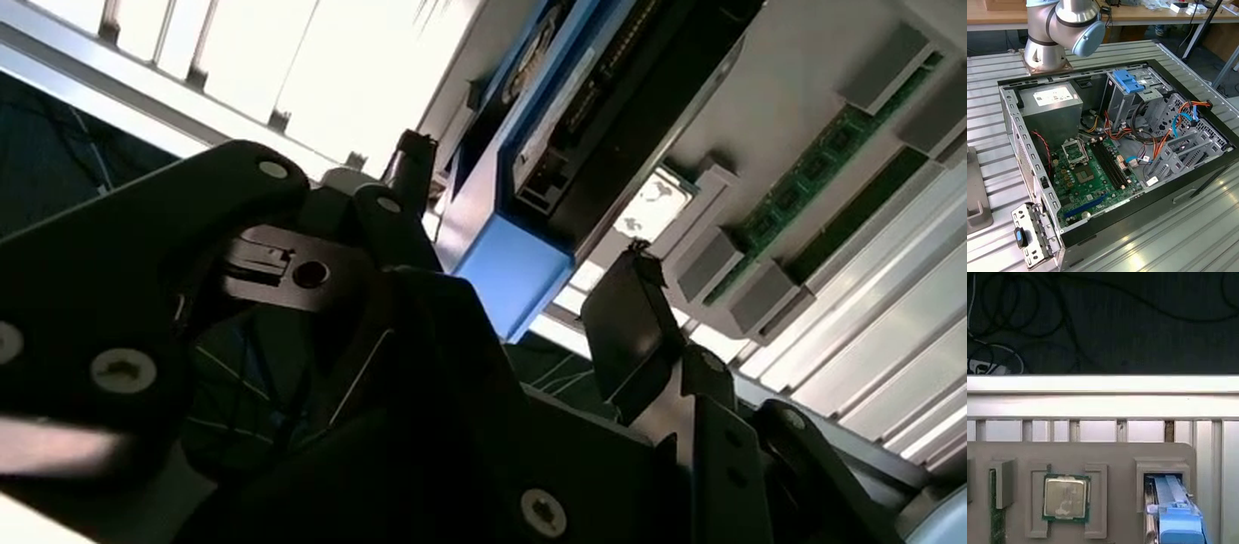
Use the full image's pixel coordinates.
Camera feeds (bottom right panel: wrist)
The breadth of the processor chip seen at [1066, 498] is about 3.6 cm.
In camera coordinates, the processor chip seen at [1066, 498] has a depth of 27.0 cm.
